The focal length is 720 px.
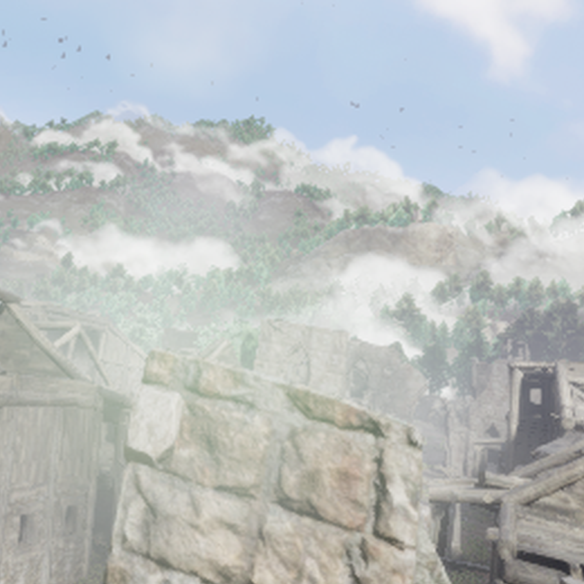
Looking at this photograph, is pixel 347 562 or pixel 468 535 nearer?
pixel 347 562

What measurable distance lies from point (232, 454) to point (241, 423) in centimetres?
14

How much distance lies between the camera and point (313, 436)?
3.40 metres

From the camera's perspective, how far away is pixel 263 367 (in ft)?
173

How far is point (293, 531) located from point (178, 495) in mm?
526

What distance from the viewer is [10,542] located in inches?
852

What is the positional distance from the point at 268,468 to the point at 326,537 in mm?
347

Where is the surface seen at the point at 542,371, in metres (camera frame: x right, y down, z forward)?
(14.34, 4.08, 47.61)

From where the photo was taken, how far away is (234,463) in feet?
11.3

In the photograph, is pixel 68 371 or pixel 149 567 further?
pixel 68 371

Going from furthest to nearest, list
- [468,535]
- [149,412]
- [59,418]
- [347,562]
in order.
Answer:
[468,535], [59,418], [149,412], [347,562]

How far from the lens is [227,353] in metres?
37.1

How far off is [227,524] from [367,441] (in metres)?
0.71

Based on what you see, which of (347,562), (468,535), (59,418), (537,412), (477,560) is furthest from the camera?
(468,535)

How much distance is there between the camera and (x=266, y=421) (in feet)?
11.3

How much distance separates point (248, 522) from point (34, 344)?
25.3 meters

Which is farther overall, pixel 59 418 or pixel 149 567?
pixel 59 418

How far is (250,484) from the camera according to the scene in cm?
343

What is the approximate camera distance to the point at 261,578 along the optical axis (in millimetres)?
3366

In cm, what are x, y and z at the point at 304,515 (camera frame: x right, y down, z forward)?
(1, 89, 337)

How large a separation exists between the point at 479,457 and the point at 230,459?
2404 inches

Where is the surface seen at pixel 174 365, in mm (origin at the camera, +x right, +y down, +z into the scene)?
(-590, 329, 3573)

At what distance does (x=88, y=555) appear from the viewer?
84.3 feet
